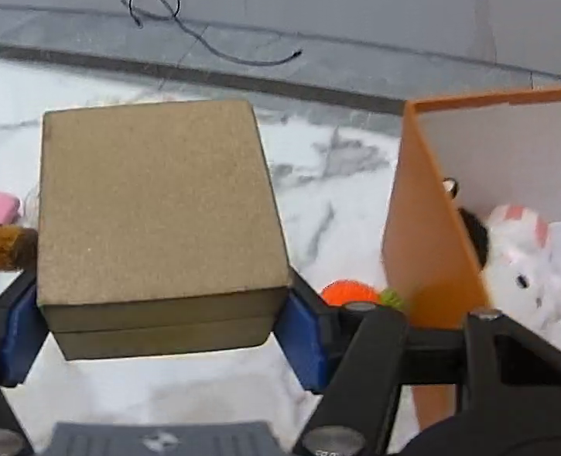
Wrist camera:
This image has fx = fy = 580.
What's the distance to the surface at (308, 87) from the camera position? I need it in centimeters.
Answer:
119.7 centimeters.
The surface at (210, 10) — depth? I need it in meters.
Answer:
1.347 meters.
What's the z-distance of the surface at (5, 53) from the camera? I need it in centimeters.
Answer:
134.1 centimeters.
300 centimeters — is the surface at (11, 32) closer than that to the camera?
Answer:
Yep.
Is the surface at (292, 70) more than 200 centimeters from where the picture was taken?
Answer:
Nope.
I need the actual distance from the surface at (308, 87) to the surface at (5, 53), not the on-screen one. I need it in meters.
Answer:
0.804 meters.
